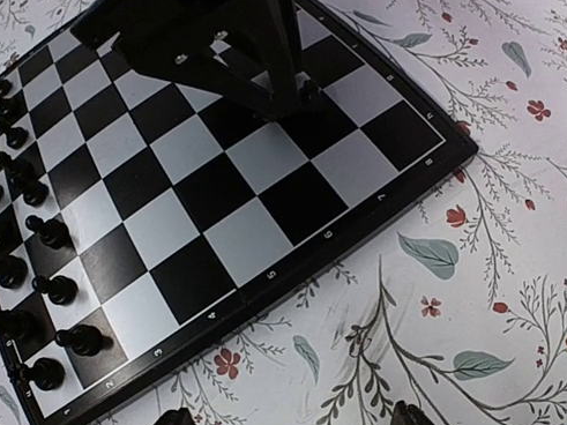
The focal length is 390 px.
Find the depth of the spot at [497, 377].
16.1 cm
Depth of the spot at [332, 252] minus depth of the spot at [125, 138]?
-3.5 cm
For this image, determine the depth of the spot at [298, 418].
16.7 cm
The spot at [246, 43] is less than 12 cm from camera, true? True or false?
false
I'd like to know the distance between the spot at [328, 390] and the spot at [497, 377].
8.4 cm
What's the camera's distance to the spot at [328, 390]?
17.0 cm
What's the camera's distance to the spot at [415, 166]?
18.6 cm
